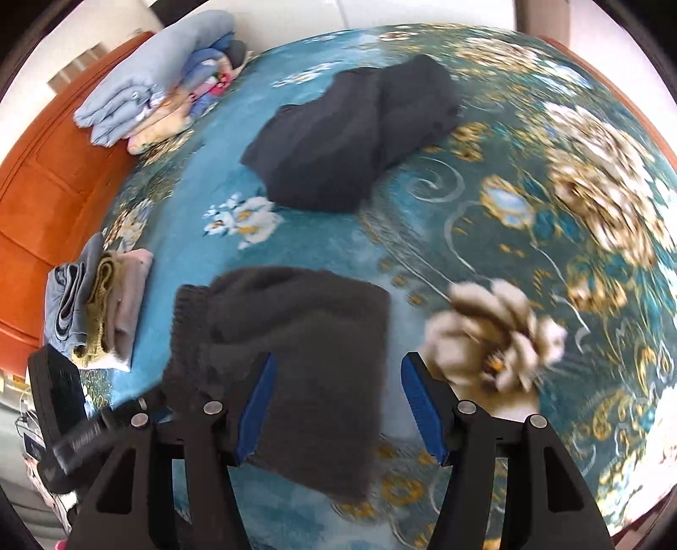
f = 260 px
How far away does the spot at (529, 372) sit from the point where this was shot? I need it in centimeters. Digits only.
19.0

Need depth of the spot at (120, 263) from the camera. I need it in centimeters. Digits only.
35.5

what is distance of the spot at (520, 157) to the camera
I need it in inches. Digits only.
11.0

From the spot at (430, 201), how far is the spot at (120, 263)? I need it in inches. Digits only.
20.7

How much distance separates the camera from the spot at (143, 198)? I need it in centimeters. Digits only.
60.7

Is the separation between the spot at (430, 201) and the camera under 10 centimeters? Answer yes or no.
No

